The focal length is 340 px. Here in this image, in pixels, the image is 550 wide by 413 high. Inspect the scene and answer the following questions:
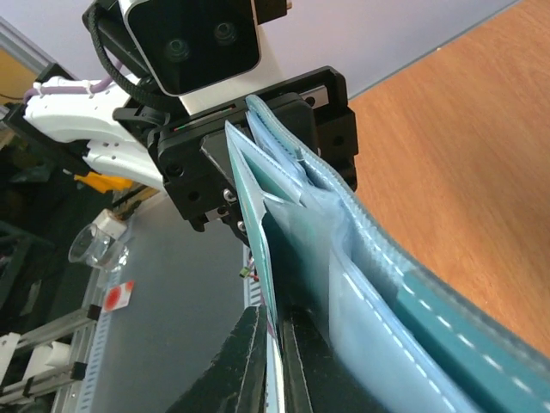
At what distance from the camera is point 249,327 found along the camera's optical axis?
77mm

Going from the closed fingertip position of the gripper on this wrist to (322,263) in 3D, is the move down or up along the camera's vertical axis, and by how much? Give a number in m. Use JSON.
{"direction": "up", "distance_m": 0.020}

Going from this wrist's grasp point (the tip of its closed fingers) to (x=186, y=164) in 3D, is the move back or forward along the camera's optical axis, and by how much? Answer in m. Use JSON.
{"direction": "forward", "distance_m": 0.059}

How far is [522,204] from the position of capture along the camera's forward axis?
1.176ft

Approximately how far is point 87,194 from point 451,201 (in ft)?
12.556

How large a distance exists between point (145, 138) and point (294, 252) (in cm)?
23.7

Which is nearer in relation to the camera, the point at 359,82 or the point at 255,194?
the point at 255,194

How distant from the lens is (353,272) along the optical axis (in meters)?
0.069

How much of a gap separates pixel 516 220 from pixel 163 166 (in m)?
0.369

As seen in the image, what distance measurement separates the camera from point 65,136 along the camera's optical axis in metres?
0.385

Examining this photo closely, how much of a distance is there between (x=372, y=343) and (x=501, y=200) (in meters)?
0.386

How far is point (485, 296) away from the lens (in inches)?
13.15

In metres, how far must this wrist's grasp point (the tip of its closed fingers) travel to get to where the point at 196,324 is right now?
0.484

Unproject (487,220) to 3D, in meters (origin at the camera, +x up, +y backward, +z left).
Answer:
(-0.018, -0.370, -0.238)

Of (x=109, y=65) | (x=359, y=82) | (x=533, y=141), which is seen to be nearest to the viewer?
(x=109, y=65)

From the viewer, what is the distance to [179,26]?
0.111 metres

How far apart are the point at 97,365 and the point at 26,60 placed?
0.550 metres

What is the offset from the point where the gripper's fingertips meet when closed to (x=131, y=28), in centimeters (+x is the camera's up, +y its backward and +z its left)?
(8.9, -1.0, 4.5)

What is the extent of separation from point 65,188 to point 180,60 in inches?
176.28

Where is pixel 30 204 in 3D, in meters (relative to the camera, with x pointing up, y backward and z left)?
(-0.003, -3.908, 2.829)

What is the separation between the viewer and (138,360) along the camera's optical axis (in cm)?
56.7

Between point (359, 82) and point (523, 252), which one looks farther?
point (359, 82)

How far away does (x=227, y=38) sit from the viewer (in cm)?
12.1

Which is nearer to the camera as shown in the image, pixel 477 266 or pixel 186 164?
pixel 186 164

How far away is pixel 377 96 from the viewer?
0.574 meters

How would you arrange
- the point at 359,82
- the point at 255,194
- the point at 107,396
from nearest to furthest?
the point at 255,194, the point at 107,396, the point at 359,82

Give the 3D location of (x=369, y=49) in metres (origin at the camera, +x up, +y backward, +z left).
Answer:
(0.288, -0.627, -0.180)
